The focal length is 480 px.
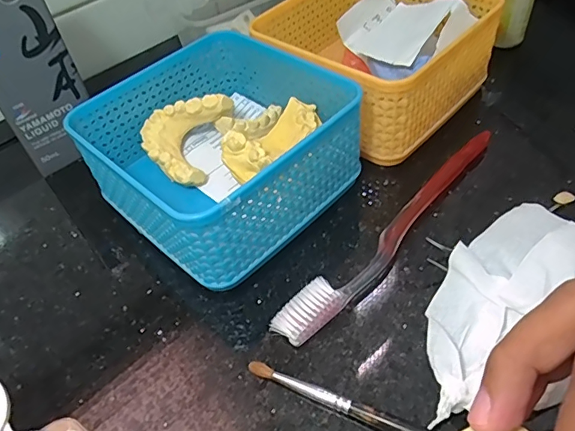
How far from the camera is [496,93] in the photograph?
1.491 ft

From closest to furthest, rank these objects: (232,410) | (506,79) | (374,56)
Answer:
(232,410), (374,56), (506,79)

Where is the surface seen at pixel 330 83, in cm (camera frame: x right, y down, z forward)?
(2.5, -7.7, 28.0)

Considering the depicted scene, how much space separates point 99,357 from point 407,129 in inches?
8.48

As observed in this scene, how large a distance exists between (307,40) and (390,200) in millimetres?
159

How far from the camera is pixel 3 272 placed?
0.285 metres

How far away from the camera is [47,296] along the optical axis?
0.889ft

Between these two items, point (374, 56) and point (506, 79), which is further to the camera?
point (506, 79)

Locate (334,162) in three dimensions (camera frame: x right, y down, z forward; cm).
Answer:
(2.7, -3.0, 27.0)

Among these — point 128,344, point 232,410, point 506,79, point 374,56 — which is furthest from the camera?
point 506,79

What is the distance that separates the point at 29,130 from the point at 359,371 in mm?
259

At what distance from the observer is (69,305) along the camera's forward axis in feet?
0.870

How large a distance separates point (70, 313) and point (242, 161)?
0.413 ft

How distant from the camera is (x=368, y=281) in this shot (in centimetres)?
25.5

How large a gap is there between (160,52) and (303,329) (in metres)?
0.342

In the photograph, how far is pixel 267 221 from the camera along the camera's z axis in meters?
0.250

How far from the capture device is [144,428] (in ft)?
0.711

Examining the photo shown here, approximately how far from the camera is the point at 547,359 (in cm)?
13.4

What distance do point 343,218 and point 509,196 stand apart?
0.099 metres

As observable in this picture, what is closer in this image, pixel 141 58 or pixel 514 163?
pixel 514 163

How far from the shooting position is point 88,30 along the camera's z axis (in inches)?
17.17

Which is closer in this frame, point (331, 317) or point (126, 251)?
point (331, 317)

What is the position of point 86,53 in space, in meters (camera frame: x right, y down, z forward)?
(-0.186, -0.149, 0.441)
